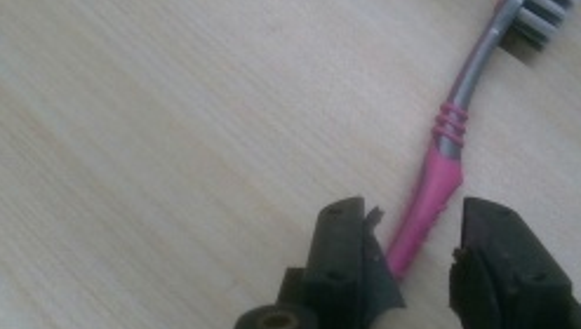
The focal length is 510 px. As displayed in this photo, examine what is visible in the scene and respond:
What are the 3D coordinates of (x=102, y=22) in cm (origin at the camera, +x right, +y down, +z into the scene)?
(-5.4, -4.1, 16.3)

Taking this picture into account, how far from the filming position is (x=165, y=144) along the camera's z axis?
0.152 metres

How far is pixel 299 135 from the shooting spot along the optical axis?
14.5 cm

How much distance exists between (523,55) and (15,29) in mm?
148

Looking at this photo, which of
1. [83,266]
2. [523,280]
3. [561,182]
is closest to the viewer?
[523,280]

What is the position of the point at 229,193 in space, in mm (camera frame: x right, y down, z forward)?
(-16, 8, 146)

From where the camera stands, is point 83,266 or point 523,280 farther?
point 83,266

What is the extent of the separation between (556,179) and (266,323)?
9.7 centimetres

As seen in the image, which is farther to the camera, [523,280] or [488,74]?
[488,74]

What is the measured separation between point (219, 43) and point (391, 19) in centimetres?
5.0

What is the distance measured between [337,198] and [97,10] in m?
0.091

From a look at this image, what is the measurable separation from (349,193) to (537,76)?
6.2cm

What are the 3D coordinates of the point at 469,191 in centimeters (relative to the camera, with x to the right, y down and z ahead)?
(4.9, 0.7, 13.3)

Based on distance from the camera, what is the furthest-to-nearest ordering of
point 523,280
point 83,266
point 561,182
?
point 83,266, point 561,182, point 523,280

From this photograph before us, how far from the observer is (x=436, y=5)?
0.145 meters

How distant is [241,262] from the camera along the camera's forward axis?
14.1 centimetres

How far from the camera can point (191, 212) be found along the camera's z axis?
0.147m

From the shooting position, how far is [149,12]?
0.527 feet

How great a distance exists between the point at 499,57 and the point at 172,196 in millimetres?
99

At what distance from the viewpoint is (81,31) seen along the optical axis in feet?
0.537

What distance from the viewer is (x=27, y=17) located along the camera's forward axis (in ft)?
0.550

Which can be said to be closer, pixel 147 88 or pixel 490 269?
pixel 490 269

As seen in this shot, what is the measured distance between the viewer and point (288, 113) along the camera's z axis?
0.147m
